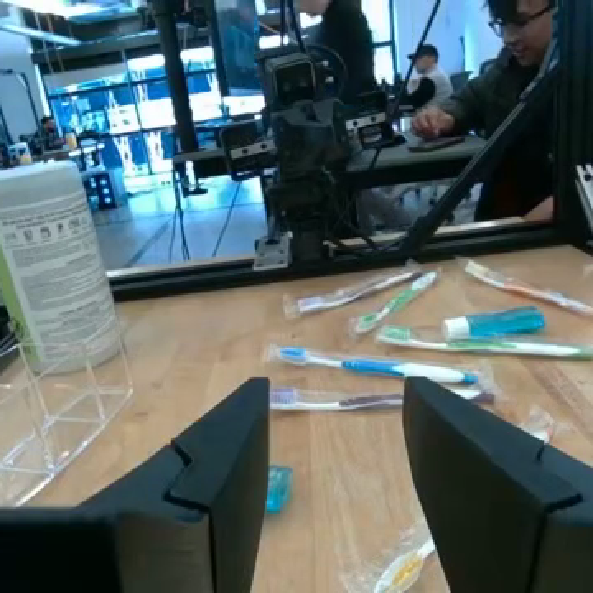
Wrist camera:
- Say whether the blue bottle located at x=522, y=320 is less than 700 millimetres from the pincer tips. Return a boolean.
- True
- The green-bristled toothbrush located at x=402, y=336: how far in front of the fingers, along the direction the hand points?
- 384 millimetres
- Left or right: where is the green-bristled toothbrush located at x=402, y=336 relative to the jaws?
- Right
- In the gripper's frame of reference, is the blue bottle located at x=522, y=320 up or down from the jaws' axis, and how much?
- 131 millimetres down
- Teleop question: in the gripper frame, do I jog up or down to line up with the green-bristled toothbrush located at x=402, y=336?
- Down
